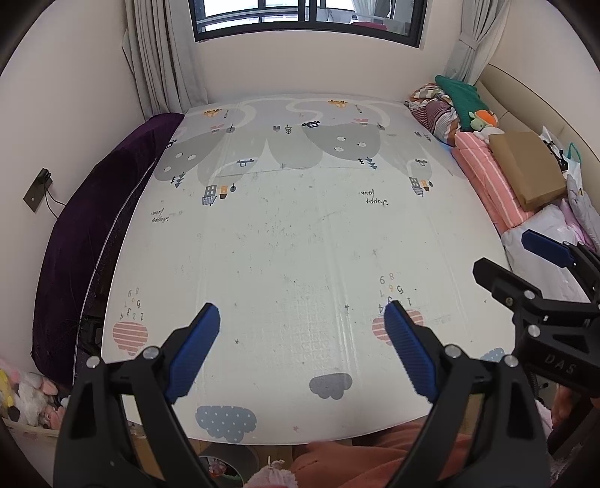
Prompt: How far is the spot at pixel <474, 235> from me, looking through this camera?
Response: Around 72 centimetres.

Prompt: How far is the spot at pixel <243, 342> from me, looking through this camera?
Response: Around 53 centimetres.

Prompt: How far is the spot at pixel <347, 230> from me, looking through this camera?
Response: Around 72 centimetres.

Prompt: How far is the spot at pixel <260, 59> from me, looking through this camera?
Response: Around 110 centimetres.

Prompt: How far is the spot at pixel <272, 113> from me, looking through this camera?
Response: Around 114 centimetres.

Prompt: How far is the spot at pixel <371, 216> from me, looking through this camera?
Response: Around 75 centimetres.

